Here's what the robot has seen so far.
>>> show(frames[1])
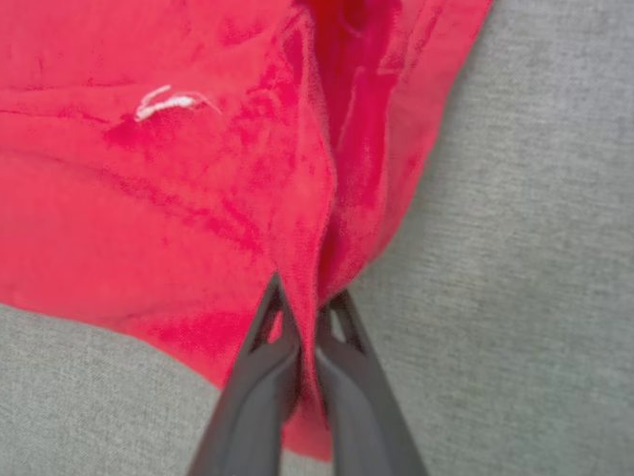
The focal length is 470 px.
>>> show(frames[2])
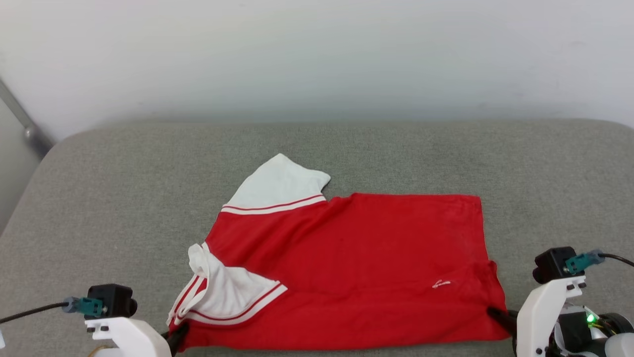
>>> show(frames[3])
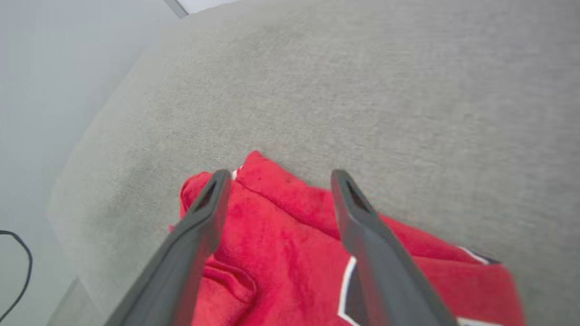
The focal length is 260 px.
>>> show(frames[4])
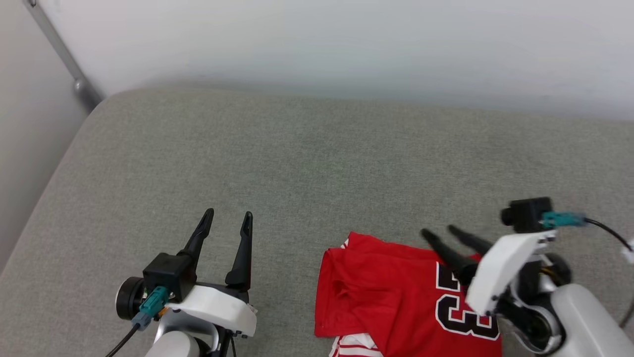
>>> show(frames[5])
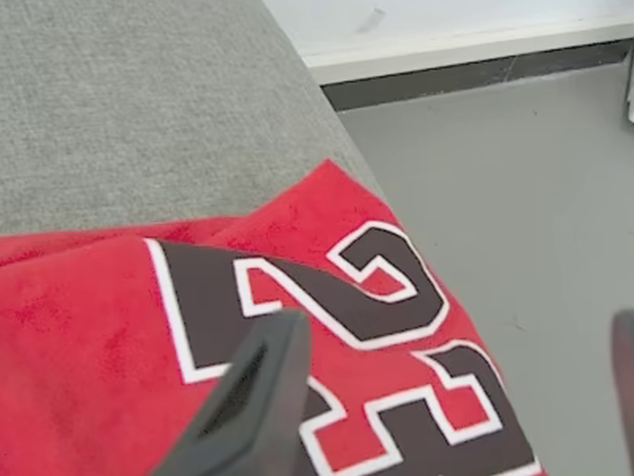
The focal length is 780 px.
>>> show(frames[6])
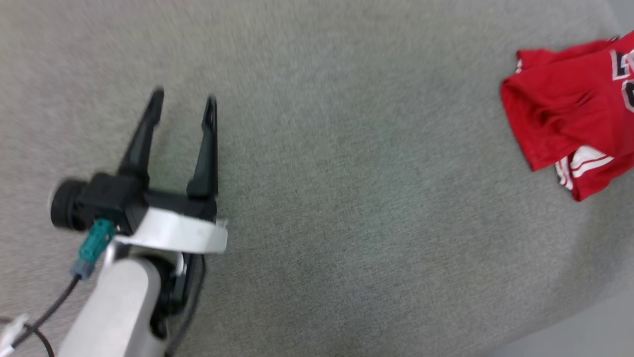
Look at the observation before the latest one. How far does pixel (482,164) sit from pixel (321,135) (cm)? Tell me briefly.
62.7 centimeters or so.

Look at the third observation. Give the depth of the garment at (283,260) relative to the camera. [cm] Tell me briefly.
15.6 centimeters from the camera.

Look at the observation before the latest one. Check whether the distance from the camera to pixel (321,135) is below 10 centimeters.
No.

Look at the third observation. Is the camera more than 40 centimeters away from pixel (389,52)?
No.

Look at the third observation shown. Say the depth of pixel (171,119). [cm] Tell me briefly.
Roughly 33.3 centimeters from the viewpoint.

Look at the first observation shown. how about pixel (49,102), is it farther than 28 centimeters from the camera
No.

